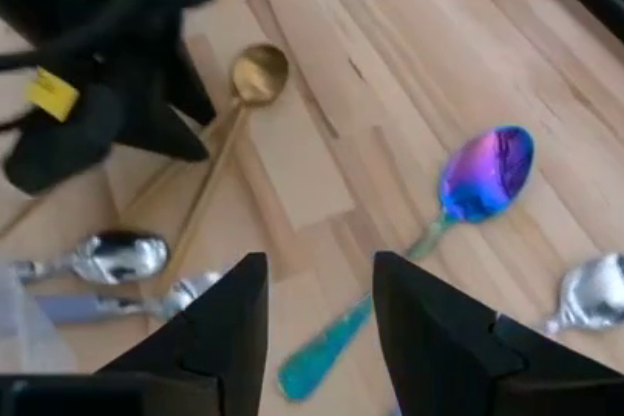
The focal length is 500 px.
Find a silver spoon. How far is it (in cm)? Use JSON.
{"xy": [609, 286], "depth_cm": 25.9}
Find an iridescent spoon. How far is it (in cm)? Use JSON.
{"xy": [485, 175], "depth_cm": 28.8}
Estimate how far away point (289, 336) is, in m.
0.26
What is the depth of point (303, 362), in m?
0.25
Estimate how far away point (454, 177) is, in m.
0.30
